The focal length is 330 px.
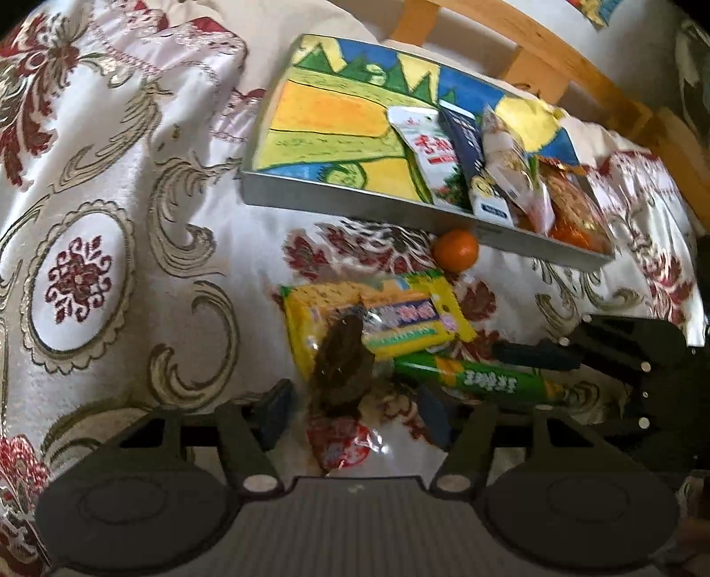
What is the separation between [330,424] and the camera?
0.488 ft

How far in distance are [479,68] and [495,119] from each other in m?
0.230

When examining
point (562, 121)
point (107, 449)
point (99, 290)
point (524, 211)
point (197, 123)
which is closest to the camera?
point (107, 449)

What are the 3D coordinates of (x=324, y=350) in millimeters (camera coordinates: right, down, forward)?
(-16, 21, 163)

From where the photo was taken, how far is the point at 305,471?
0.141 m

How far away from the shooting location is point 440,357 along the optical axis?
0.613 feet

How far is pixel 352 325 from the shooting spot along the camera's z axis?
6.68 inches

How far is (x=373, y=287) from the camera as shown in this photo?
19.4 centimetres

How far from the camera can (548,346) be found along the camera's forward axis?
7.46 inches

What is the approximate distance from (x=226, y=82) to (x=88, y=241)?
19.2 centimetres

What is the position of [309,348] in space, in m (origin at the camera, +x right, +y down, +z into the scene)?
(-0.024, 0.020, 0.167)

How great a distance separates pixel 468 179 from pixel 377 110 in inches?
4.85

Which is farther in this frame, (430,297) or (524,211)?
(524,211)

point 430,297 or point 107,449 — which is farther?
point 430,297

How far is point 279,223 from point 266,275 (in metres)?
0.045

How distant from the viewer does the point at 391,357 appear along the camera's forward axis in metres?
0.174

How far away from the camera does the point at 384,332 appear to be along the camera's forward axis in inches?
7.08

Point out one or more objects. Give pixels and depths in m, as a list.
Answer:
- tray (355, 202): 0.217 m
- dark snack (339, 368): 0.159 m
- bedspread (133, 274): 0.137 m
